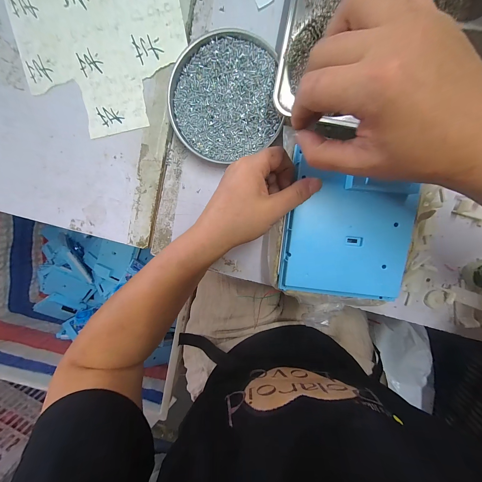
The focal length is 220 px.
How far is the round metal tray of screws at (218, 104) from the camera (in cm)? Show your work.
Endpoints: (226, 28), (225, 164)
Real size ≈ 15.9 cm
Apparent size = √((226 − 225)² + (164 − 28)²) = 136 px
Depth = focal length × real size / apparent size = 220 × 15.9 / 136 = 25.7 cm
